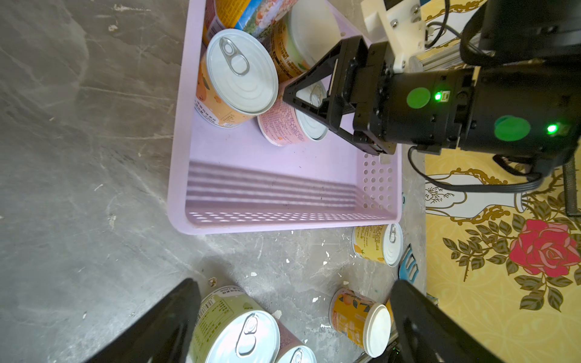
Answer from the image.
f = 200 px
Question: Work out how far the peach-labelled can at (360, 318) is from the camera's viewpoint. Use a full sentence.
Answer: The peach-labelled can at (360, 318) sits 30.3 cm from the camera.

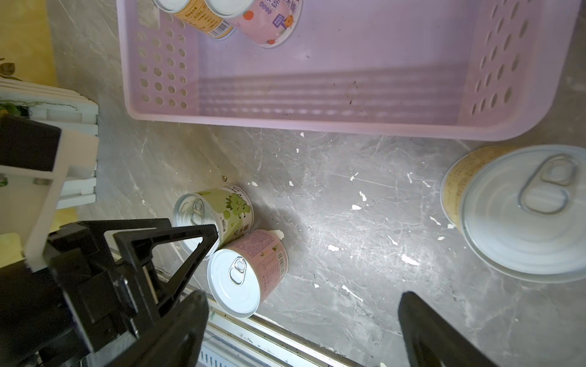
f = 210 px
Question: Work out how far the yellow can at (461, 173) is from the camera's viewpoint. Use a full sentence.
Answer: The yellow can at (461, 173) sits 15.6 cm from the camera.

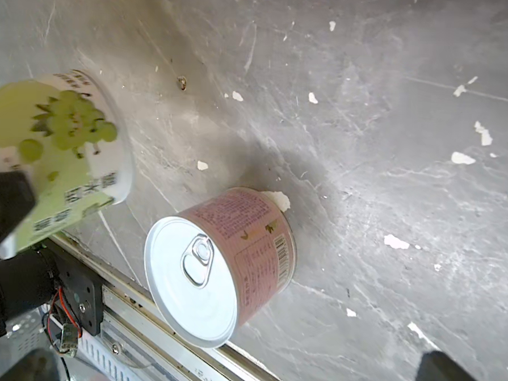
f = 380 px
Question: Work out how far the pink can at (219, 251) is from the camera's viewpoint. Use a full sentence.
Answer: The pink can at (219, 251) sits 20.7 cm from the camera.

